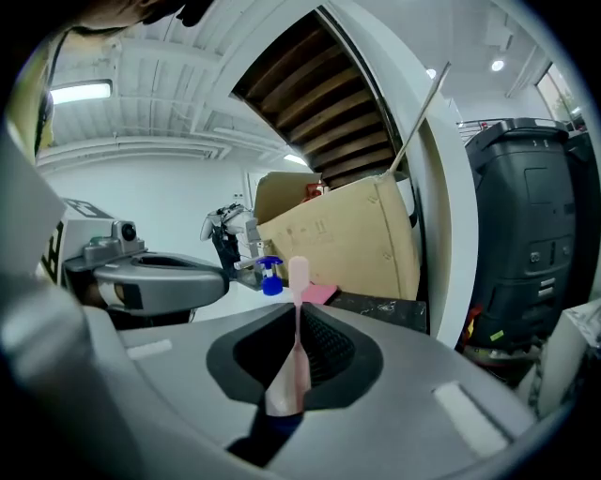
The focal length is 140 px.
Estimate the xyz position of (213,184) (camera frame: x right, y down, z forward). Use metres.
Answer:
(-1.601, -0.968, 2.285)

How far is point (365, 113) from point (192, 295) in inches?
79.71

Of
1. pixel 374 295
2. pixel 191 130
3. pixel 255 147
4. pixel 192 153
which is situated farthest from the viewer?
pixel 255 147

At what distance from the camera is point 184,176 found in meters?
1.914

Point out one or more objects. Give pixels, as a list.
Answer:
- toothbrush (297, 328)

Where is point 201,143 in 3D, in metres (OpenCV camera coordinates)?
(-1.540, -1.443, 1.702)

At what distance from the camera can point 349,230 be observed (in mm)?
305

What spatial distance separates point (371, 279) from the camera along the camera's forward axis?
0.310 m

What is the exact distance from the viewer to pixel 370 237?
280mm

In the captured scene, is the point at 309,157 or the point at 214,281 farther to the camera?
the point at 309,157

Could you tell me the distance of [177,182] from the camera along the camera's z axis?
1852 millimetres

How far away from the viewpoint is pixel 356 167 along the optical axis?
6.116ft

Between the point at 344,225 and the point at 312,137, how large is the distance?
1.942 meters

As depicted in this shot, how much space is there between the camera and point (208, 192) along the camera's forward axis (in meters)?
2.227

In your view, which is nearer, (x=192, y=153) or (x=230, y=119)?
(x=230, y=119)

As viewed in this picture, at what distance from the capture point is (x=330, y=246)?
0.356m

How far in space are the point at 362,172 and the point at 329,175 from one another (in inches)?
21.09

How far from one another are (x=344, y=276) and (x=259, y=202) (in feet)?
1.387
